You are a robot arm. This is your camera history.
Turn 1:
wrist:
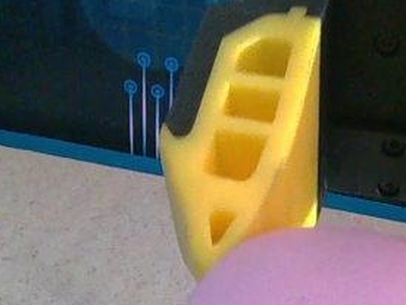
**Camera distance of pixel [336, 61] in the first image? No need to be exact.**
6in

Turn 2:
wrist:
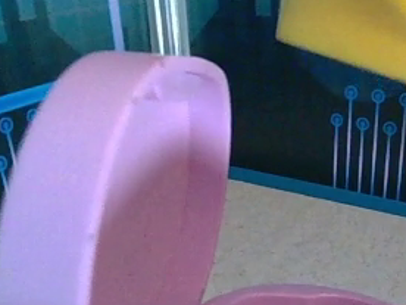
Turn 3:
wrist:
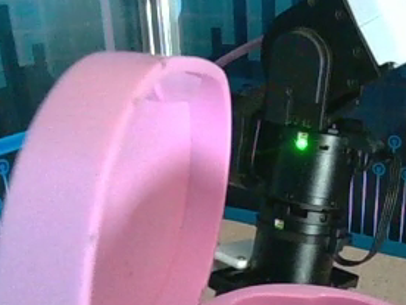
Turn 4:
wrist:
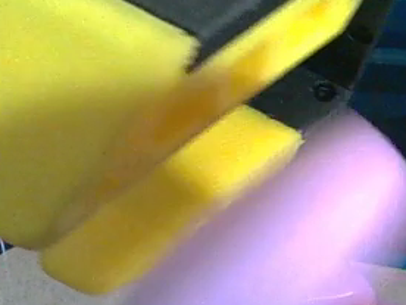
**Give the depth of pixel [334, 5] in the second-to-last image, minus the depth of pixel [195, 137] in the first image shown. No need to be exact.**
8in

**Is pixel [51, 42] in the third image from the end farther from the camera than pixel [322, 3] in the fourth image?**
Yes

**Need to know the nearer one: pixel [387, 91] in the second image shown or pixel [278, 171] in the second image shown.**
Pixel [387, 91] in the second image shown

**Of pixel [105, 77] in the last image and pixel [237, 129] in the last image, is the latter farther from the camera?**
Yes

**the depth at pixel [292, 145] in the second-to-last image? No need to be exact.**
14in

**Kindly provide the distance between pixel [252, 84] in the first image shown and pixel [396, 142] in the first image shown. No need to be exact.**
2in

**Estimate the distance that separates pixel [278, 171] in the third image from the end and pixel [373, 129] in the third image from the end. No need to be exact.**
6in

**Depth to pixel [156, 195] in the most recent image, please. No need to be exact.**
5in

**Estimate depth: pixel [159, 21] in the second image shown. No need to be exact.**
32in

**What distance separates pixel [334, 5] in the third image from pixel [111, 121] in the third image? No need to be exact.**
11in

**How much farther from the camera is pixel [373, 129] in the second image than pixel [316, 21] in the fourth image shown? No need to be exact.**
25in

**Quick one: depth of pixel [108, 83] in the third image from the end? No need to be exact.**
3in

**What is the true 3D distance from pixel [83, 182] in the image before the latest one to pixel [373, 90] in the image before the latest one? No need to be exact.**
26in

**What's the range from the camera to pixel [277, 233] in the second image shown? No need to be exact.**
26in

